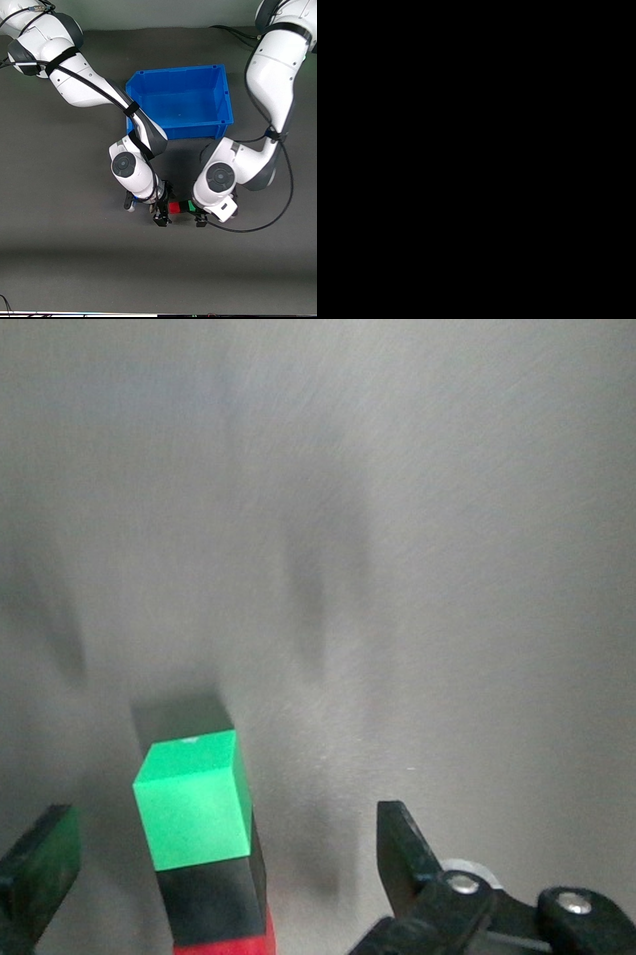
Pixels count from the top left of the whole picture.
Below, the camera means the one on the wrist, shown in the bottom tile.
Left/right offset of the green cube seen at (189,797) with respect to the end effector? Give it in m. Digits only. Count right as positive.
-0.012
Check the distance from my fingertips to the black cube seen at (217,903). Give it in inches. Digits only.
0.9
